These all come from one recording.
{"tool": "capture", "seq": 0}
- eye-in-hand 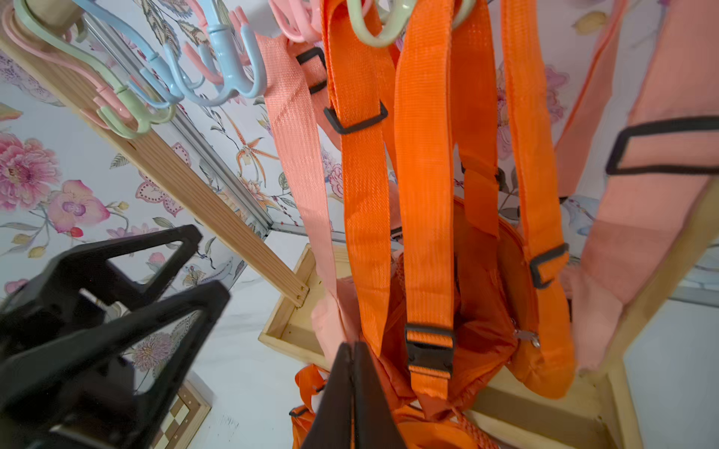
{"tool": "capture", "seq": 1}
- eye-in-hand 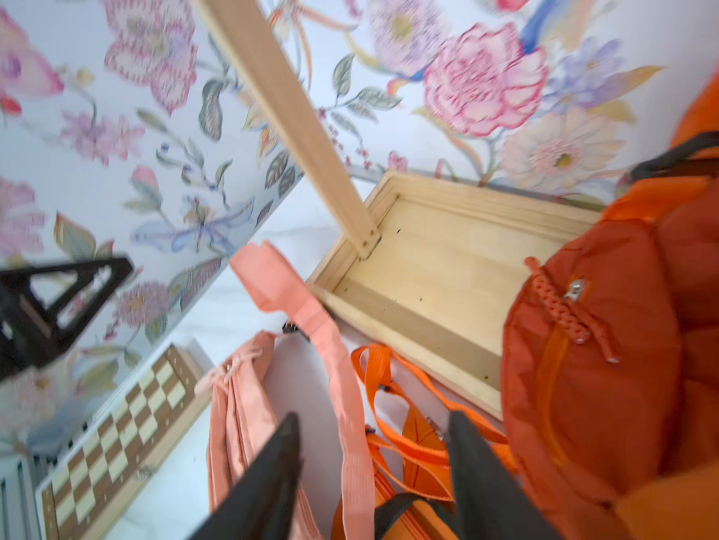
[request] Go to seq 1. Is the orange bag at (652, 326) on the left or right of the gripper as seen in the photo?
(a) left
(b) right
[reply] b
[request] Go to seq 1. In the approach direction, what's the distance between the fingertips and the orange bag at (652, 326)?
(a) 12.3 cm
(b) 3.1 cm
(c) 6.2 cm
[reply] a
